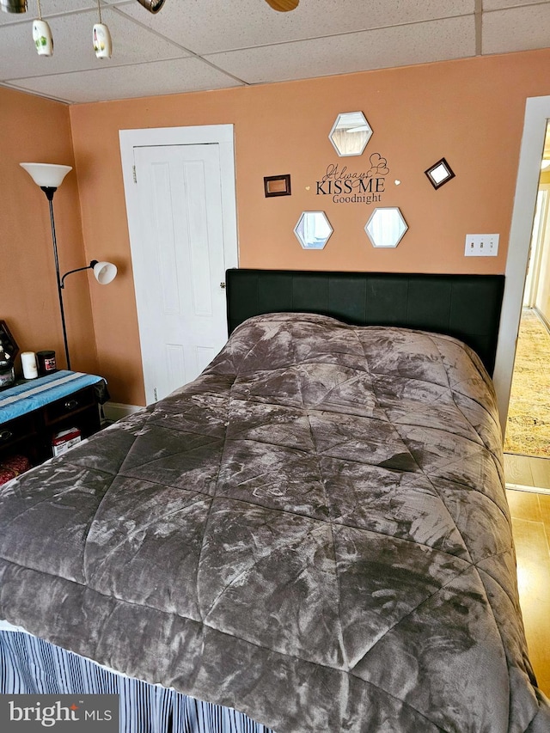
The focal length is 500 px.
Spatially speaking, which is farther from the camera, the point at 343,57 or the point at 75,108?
the point at 75,108

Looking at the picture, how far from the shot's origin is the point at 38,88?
282cm

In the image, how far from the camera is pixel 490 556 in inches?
47.9

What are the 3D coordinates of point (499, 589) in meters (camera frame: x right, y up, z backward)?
(0.51, -0.51, -1.13)

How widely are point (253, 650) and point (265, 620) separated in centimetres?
6

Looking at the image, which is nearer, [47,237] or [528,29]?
[528,29]

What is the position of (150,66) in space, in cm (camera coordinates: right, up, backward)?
(-60, 145, -242)

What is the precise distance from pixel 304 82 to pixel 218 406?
185 centimetres

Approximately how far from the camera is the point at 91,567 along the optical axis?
4.14ft

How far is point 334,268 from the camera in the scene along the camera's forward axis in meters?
2.92

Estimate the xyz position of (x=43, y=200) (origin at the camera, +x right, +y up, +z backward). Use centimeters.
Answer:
(-143, 103, -309)

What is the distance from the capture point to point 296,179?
2.86 m

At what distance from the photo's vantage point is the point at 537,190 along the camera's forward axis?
242 centimetres

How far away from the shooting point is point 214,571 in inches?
46.3

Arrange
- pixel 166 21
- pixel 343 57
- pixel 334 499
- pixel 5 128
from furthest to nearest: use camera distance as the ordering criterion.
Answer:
pixel 5 128 → pixel 343 57 → pixel 166 21 → pixel 334 499

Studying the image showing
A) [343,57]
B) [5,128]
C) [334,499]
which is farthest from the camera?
[5,128]

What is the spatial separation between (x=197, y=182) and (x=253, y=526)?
2400 mm

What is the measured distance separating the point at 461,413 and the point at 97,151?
2791 millimetres

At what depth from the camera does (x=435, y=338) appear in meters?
2.43

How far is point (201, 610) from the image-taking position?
1129 mm

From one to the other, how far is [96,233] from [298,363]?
1.90 meters

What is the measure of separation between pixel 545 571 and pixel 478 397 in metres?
0.79
